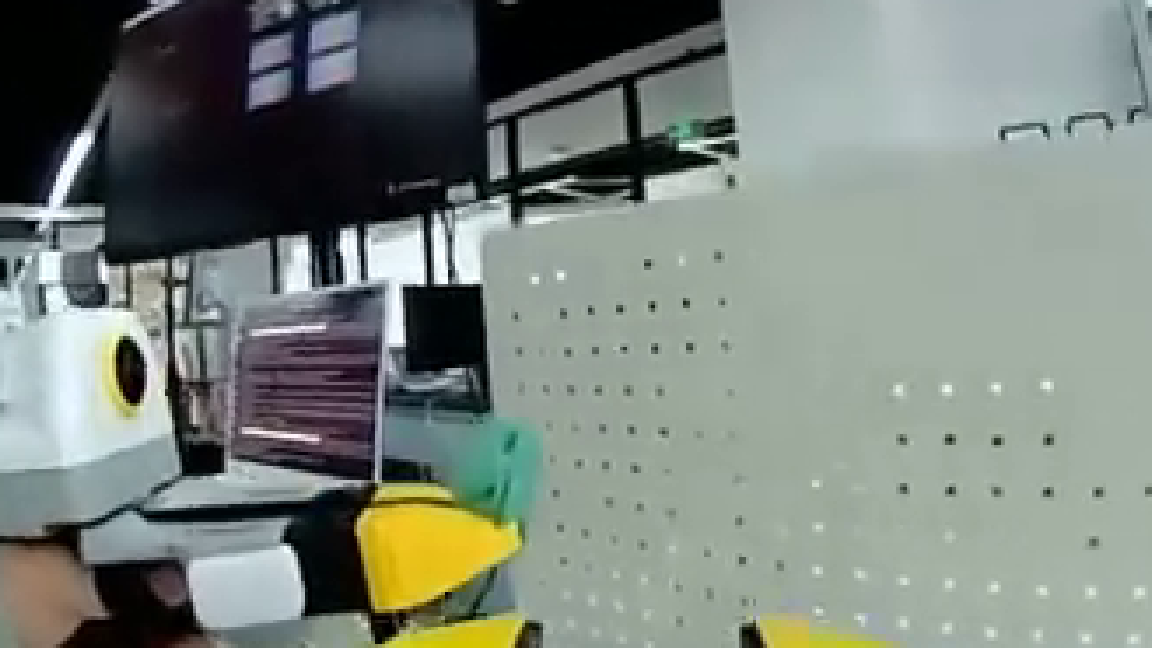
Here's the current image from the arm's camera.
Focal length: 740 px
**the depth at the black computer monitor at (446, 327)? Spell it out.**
two thousand eight hundred ninety-eight millimetres

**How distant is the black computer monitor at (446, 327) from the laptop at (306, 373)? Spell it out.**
two thousand eighty-seven millimetres

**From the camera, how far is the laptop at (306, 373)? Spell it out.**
eight hundred thirty-eight millimetres

